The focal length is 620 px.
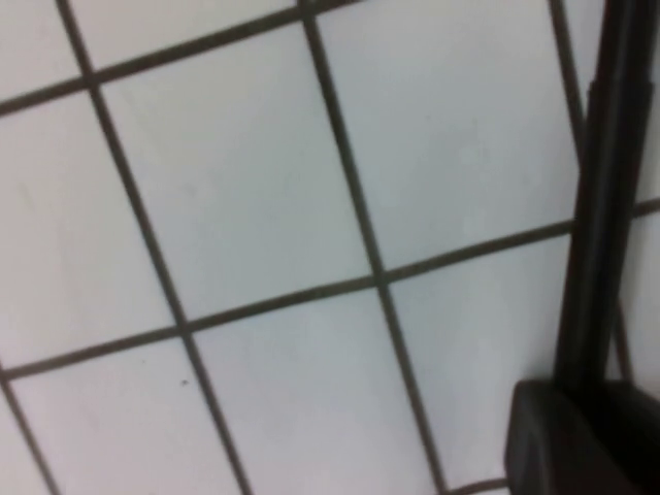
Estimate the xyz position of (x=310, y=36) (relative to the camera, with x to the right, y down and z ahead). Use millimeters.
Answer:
(-3, -35, 99)

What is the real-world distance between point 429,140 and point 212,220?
0.04 metres

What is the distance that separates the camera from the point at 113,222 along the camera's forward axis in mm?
110

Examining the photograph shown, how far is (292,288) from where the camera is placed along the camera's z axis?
113 millimetres

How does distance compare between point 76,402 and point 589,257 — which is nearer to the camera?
point 589,257

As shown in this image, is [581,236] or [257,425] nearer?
[581,236]

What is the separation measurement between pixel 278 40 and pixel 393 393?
0.07 m

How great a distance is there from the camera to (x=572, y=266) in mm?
101

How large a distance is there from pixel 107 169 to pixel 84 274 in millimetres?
20

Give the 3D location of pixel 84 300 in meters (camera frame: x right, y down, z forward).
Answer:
(-0.045, 0.007, 0.116)

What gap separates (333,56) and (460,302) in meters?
0.05

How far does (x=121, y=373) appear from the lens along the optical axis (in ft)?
0.40

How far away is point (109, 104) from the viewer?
105 mm

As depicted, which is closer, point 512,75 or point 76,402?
point 512,75

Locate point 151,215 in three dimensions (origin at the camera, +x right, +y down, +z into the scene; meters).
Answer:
(-0.031, -0.008, 0.110)

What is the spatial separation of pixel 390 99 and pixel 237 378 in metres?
0.06

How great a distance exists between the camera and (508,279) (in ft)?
0.36

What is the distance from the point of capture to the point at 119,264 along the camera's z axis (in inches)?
4.46

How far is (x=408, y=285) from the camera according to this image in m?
0.11

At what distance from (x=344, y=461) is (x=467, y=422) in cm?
2.5

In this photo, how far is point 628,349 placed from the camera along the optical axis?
11.2 centimetres
